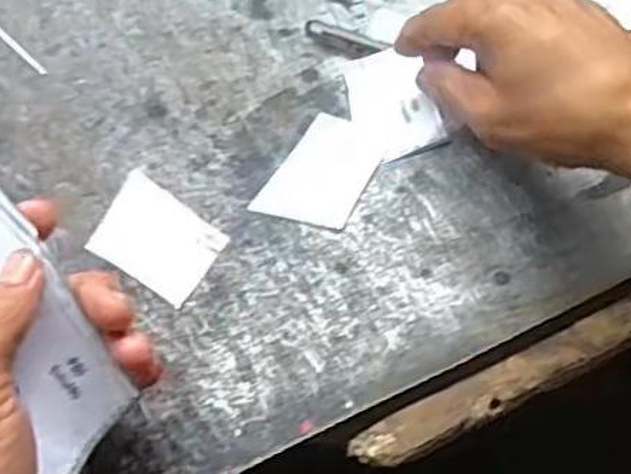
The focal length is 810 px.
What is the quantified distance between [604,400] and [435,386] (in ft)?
0.805

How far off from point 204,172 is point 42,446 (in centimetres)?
16.1

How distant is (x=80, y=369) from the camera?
0.326 metres

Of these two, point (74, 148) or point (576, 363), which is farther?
point (74, 148)

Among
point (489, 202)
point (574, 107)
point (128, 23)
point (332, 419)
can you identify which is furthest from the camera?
point (128, 23)

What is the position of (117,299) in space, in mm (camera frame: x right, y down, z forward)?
(-74, 23, 311)

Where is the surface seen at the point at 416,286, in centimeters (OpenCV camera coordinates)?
(4.8, 2.3, 38.6)

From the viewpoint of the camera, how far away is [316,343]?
0.376m

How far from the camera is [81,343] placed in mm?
325

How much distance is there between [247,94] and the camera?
44.9cm

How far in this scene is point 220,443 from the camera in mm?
357

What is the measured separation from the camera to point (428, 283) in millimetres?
386

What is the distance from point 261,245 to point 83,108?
0.435 feet

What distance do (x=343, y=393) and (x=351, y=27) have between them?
21.6 cm

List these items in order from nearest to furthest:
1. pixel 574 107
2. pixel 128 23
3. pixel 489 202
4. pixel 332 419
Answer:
pixel 574 107 < pixel 332 419 < pixel 489 202 < pixel 128 23

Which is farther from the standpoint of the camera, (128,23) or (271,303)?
(128,23)

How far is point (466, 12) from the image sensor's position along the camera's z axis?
0.342m

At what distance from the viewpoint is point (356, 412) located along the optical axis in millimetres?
361

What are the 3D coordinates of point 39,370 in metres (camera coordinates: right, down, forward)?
(-0.104, 0.050, 0.318)

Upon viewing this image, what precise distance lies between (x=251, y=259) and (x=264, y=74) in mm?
117

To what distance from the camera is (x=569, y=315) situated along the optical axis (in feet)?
1.228

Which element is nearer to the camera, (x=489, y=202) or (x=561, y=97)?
(x=561, y=97)

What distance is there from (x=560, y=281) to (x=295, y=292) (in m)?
0.125
